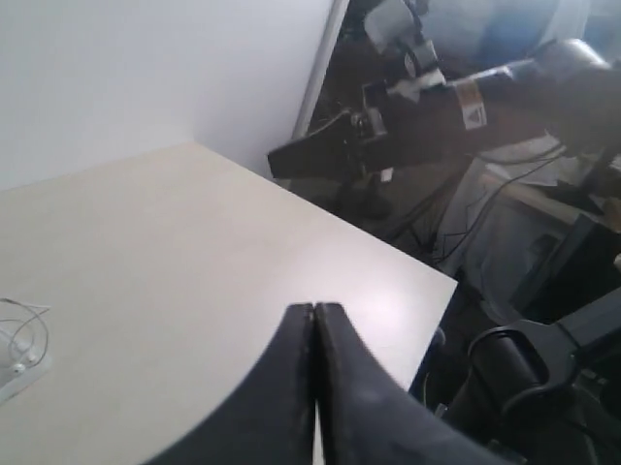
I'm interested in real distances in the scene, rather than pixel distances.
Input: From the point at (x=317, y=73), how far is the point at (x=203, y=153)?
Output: approx. 25.2 inches
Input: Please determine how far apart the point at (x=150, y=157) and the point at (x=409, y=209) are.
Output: approx. 90.2 inches
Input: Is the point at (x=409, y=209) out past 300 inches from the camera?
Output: no
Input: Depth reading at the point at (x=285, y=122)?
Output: approx. 63.6 inches
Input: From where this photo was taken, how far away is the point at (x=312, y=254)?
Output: approx. 35.3 inches
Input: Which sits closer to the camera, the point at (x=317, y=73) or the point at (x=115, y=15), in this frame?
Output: the point at (x=115, y=15)
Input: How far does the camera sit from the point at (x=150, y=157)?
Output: approx. 41.1 inches
